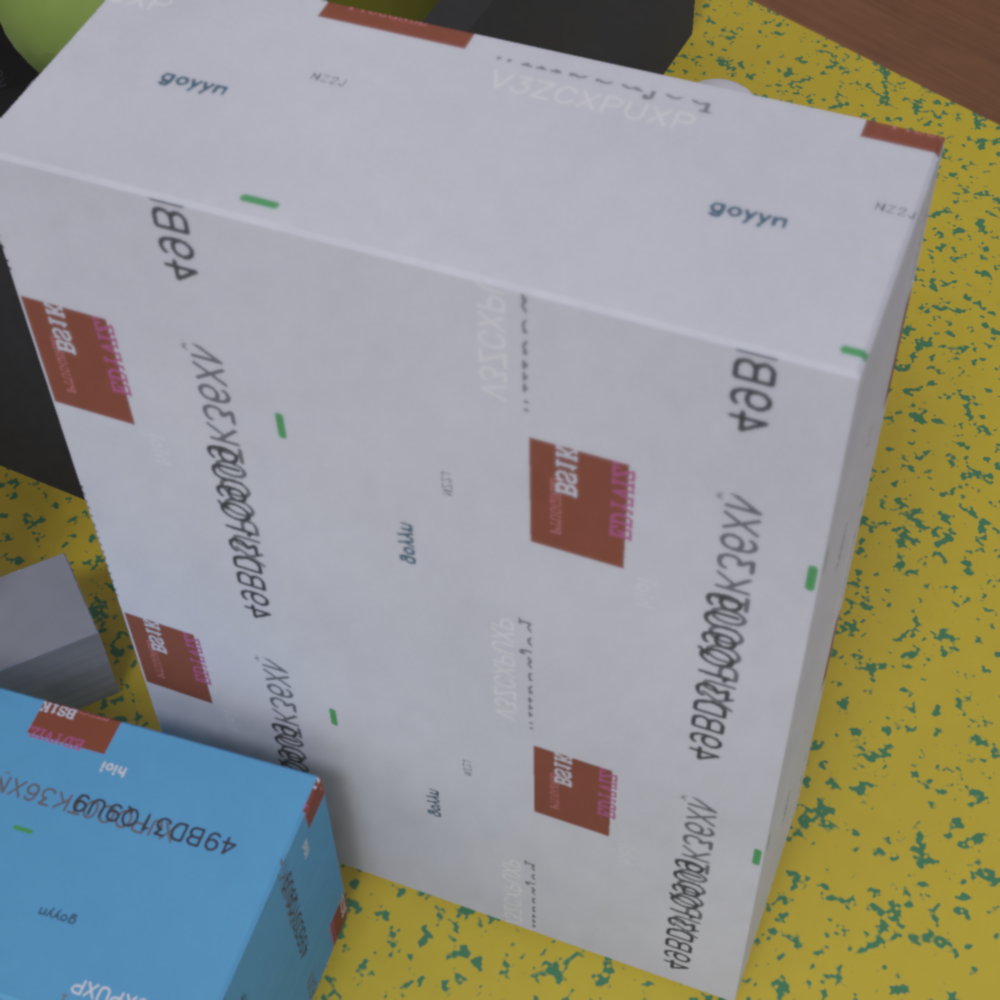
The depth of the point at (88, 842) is 384mm.
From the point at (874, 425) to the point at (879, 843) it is 173mm.
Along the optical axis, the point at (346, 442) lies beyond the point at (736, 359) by 53mm.
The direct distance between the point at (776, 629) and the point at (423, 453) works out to 70mm.
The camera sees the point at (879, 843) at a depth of 457mm.
